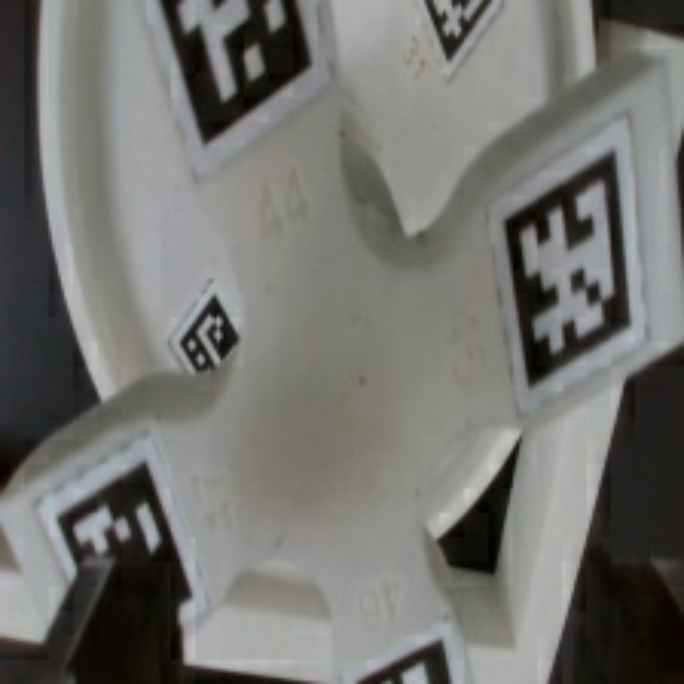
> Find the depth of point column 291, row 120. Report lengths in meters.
The camera is 0.075 m from point column 291, row 120.
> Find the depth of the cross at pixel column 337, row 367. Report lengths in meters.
The camera is 0.084 m from the cross at pixel column 337, row 367.
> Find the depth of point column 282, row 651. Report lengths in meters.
The camera is 0.206 m from point column 282, row 651.
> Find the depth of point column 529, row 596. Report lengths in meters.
The camera is 0.203 m from point column 529, row 596.
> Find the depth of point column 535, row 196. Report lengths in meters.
The camera is 0.079 m from point column 535, row 196.
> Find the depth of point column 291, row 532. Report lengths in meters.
The camera is 0.090 m from point column 291, row 532.
